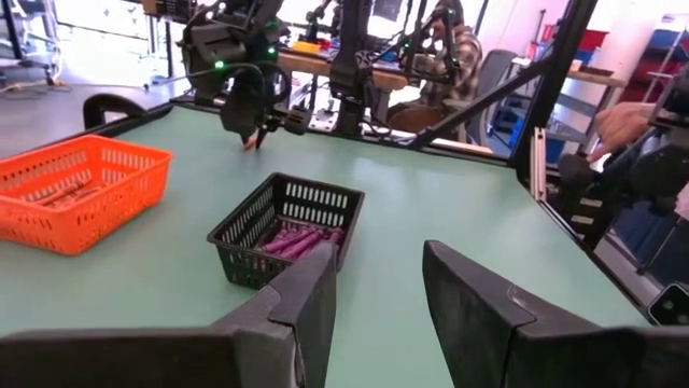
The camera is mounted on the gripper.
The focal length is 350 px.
Give me the depth of the orange bin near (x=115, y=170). Use a full sentence.
The range from the camera to the orange bin is 41.9 centimetres.
How far to the side of the end effector does the orange bin lie? Use a full sentence.
The side offset from the fingertips to the orange bin works out to 29.3 centimetres to the left.
